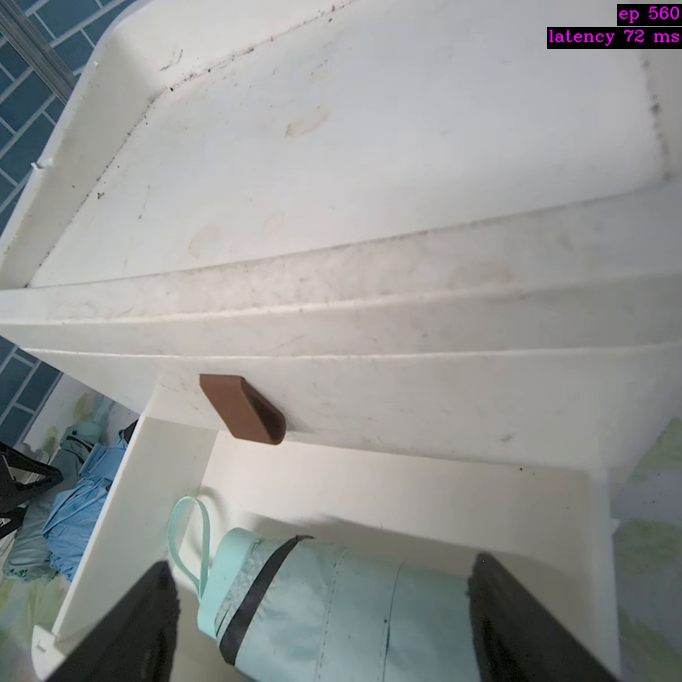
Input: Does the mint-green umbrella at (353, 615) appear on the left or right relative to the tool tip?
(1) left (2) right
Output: 2
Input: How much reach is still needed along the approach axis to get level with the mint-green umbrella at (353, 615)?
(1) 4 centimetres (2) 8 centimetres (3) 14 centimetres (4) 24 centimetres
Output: 1
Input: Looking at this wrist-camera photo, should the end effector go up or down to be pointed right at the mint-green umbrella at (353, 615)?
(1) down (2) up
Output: 1
